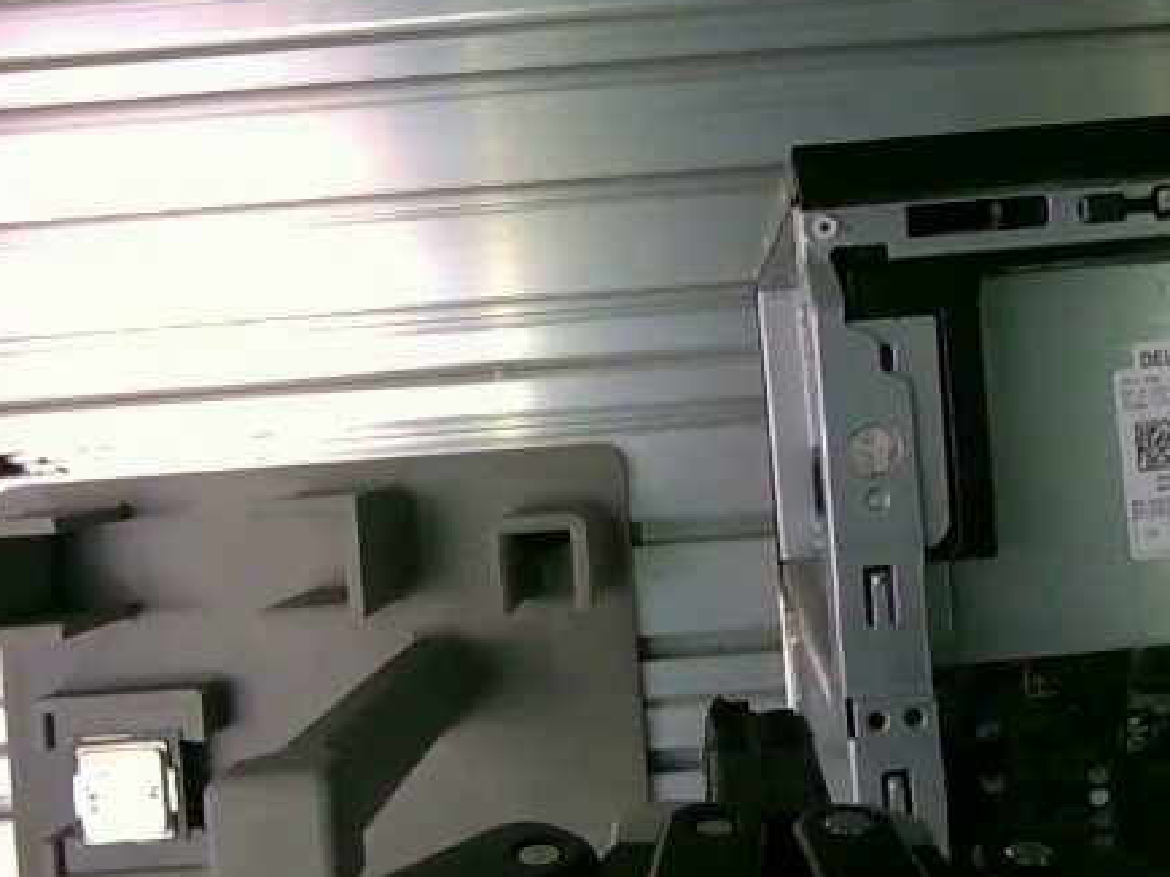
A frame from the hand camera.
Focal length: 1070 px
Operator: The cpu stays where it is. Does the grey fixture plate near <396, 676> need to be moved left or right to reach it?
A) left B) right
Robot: A) left
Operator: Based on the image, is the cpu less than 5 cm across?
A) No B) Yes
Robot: B) Yes
